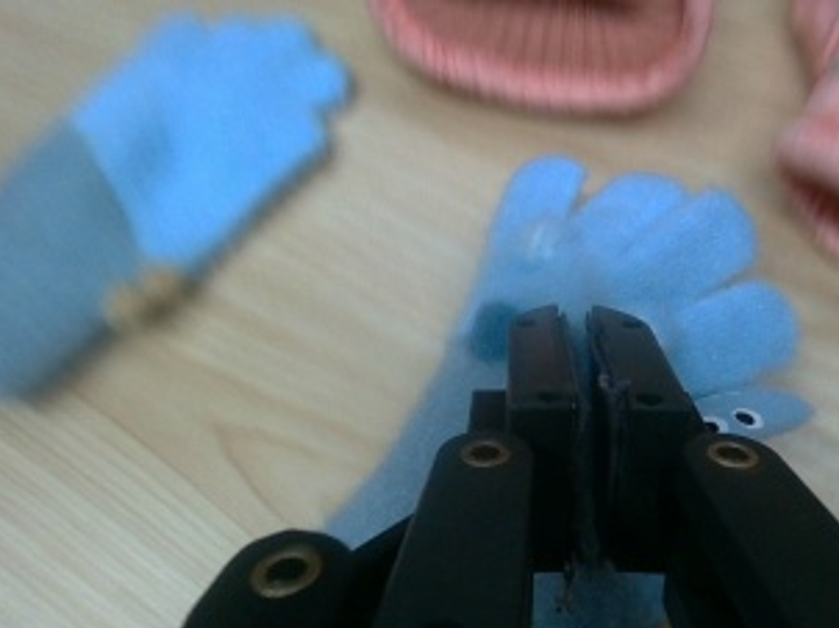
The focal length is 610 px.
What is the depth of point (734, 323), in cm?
11.2
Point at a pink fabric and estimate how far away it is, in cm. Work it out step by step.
Pixel: (576, 56)
Edges: (404, 56), (701, 56)
Apparent size = 701 − 404 = 297 px
Physical size ≈ 8.4 cm
Depth = focal length × physical size / apparent size = 610 × 8.4 / 297 = 17.3 cm
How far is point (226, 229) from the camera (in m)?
0.159
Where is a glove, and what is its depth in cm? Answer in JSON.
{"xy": [79, 248], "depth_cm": 14.8}
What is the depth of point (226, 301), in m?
0.156
